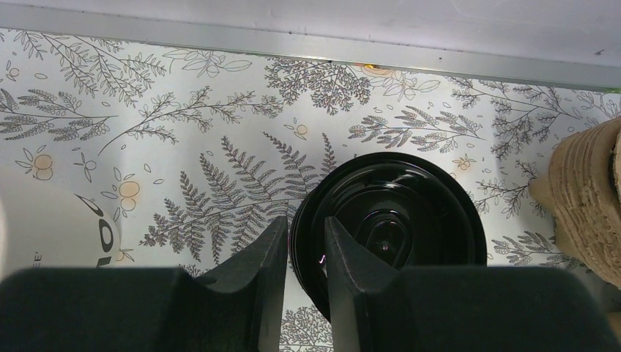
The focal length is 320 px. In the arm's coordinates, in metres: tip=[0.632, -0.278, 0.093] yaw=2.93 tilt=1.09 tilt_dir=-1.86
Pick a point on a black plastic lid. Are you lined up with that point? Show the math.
Black plastic lid: pixel (411, 220)
Going straight down, the gripper lands at: (307, 219)
Gap right in the picture ≈ 0.054 m
Gap up in the picture ≈ 0.000 m
Picture right, in the arm's axes = (cos(yaw), sin(yaw)) = (cos(2.93), sin(2.93)) = (-0.978, 0.210)
Picture up, in the arm's axes = (-sin(yaw), cos(yaw)) = (-0.210, -0.978)
Move = gap right * picture right + gap up * picture up = 0.054 * (-0.978, 0.210) + 0.000 * (-0.210, -0.978) = (-0.053, 0.011) m
Target = tip + move = (0.632, -0.278) + (-0.053, 0.011) = (0.579, -0.267) m
Distance to move = sqrt((-0.053)^2 + 0.011^2) = 0.054 m
Lined up (within 0.02 m)? 0.054 >= 0.02, so no
